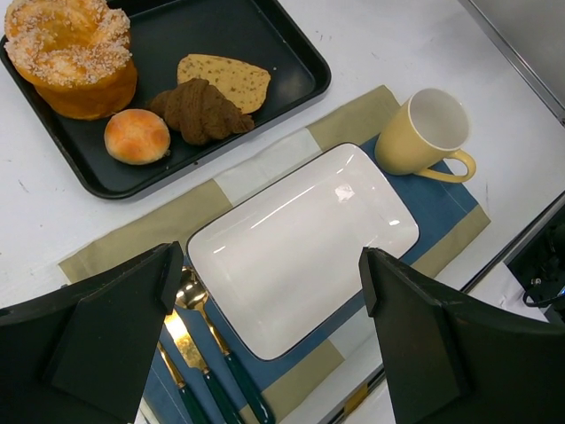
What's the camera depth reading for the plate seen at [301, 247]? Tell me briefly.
Depth: 39.1 centimetres.

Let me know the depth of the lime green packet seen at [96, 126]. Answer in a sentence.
I don't see a lime green packet.

